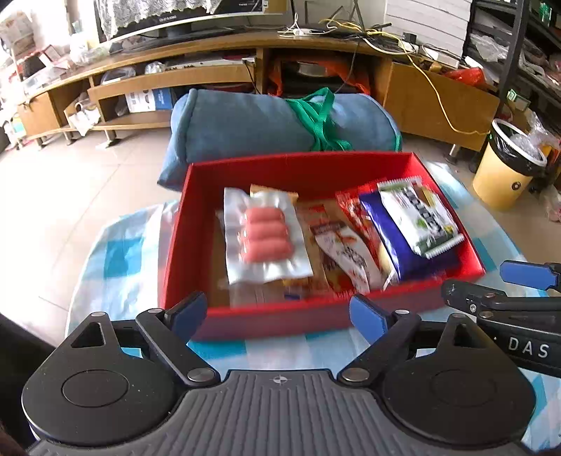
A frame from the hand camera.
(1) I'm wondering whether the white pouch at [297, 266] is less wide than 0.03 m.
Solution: no
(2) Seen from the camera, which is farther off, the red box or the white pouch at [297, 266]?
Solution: the red box
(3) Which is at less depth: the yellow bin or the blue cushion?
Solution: the blue cushion
